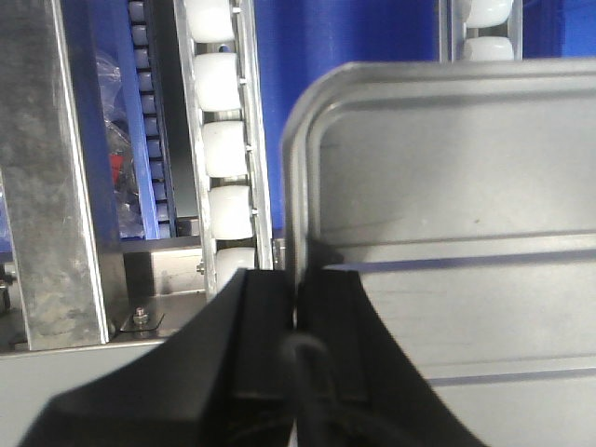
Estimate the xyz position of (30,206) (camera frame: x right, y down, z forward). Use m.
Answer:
(-0.128, 0.002, 0.229)

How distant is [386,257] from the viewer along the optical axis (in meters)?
0.124

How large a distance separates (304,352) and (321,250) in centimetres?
4.0

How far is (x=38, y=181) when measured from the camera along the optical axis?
22.7cm

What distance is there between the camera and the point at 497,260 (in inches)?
5.07

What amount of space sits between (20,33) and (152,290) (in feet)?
0.523

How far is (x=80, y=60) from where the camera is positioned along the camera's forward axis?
9.20 inches

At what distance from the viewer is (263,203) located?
0.251 meters

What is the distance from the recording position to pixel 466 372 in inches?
5.51

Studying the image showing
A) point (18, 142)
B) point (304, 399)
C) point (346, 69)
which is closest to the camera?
point (304, 399)

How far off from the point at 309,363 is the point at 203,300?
0.221 meters

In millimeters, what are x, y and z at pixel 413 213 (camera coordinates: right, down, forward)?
(33, 3, 121)

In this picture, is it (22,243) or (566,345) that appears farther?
(22,243)

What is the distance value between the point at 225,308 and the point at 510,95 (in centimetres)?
8.4

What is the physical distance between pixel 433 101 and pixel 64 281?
0.674 ft

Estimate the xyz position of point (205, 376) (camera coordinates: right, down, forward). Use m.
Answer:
(-0.012, 0.026, 0.068)

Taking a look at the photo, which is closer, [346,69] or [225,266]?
[346,69]

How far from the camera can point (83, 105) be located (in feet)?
0.766

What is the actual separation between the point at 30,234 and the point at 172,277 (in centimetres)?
8.9

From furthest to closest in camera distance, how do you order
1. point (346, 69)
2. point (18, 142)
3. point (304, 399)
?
point (18, 142) → point (346, 69) → point (304, 399)

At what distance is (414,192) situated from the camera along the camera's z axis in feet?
0.389

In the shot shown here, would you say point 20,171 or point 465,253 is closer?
point 465,253

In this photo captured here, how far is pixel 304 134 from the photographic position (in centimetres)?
10.8
